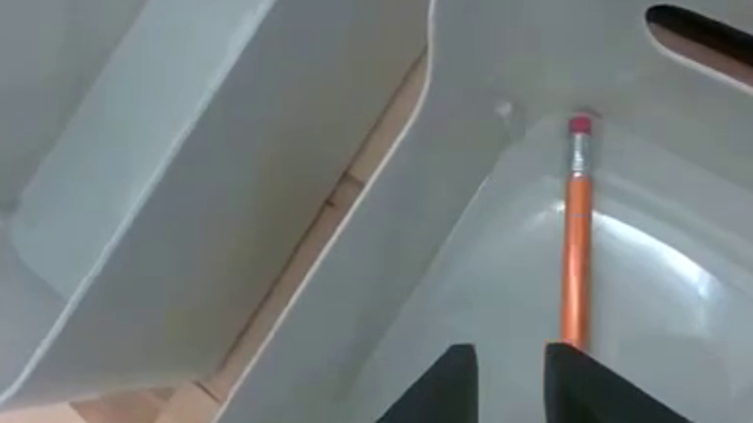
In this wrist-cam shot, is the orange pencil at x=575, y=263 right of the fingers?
yes
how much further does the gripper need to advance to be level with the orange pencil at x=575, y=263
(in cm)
It's 8.1 cm.
